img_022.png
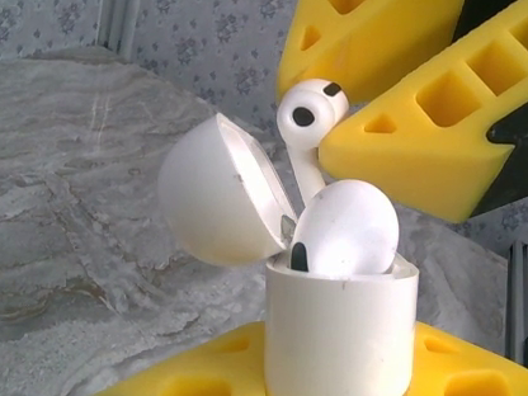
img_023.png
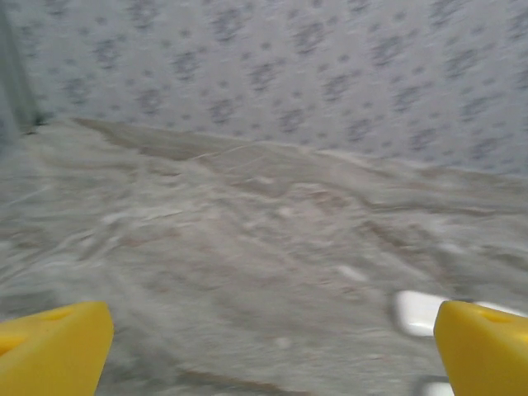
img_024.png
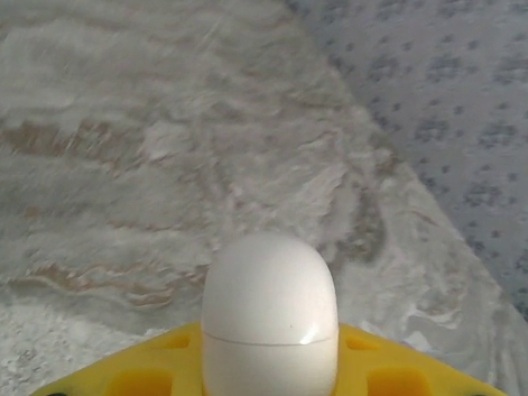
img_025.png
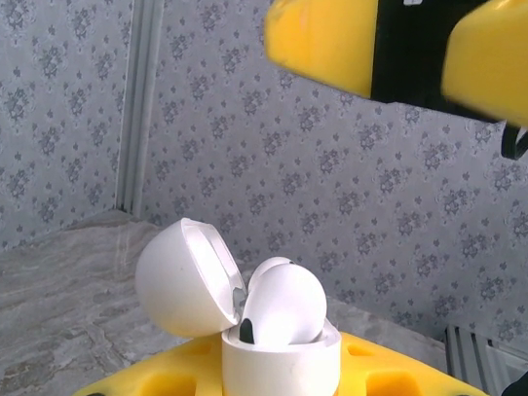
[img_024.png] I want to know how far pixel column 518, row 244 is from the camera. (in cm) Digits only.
62.9
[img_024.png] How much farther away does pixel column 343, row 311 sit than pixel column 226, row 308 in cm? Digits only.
31.0
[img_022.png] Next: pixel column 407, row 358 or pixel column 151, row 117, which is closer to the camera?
pixel column 407, row 358
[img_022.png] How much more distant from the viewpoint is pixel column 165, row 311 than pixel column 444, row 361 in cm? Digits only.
34.9
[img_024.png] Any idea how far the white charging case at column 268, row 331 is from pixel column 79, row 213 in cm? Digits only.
23.6
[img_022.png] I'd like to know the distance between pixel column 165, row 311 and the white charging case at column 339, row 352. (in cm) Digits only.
37.8
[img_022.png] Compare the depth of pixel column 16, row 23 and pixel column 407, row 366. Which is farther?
pixel column 16, row 23
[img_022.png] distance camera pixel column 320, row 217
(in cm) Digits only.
6.9
